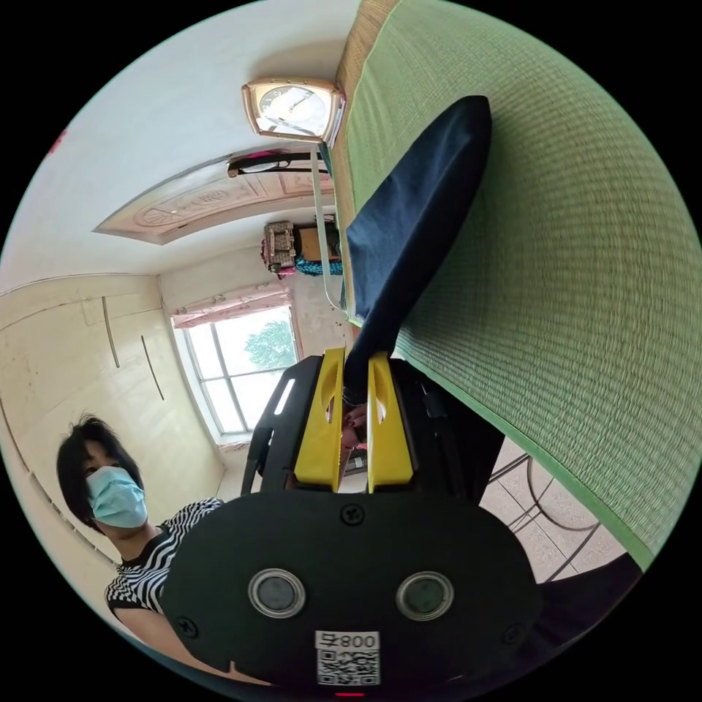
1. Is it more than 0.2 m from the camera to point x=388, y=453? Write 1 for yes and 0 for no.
0
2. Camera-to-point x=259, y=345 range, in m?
2.85
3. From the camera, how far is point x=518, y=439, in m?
0.13
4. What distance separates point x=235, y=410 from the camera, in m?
3.23
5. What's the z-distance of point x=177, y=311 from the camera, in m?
2.31
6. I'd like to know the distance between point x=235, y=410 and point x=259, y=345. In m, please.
1.36
